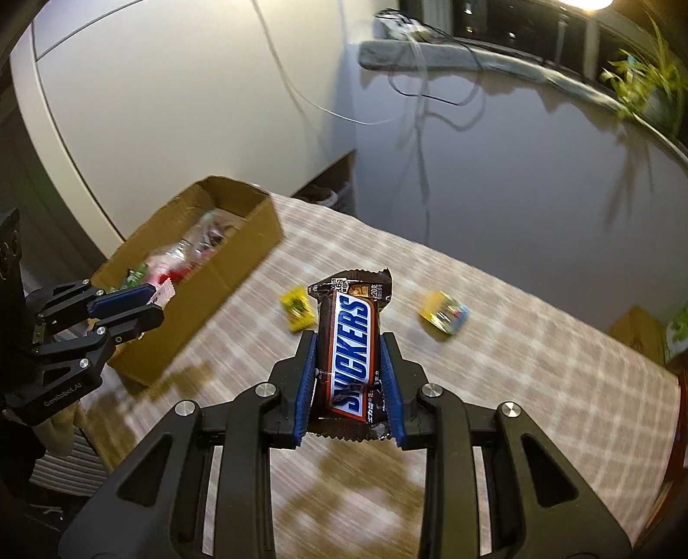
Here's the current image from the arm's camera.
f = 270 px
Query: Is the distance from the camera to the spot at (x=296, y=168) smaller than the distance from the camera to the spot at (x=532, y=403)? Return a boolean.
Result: false
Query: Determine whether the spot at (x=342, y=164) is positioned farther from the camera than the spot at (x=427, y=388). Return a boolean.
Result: true
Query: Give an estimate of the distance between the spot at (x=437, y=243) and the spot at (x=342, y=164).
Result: That's roughly 37.9 cm.
